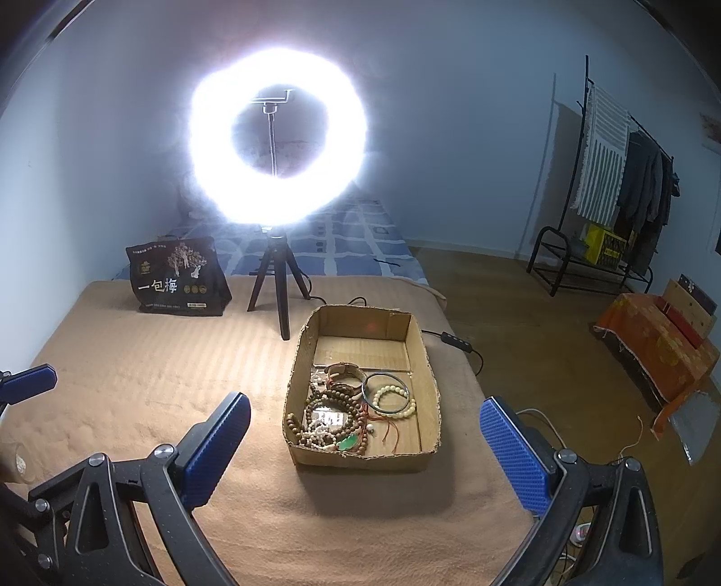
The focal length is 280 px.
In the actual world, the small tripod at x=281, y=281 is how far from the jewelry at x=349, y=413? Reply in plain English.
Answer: It comes to 0.255 m.
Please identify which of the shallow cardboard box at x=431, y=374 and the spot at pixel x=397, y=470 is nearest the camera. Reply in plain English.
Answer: Pretty sure it's the spot at pixel x=397, y=470.
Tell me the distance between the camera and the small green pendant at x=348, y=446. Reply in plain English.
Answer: I'd estimate 0.311 m.
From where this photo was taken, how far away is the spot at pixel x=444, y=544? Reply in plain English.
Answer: Around 0.218 m.
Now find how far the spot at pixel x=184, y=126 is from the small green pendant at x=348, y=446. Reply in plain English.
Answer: Approximately 1.438 m.
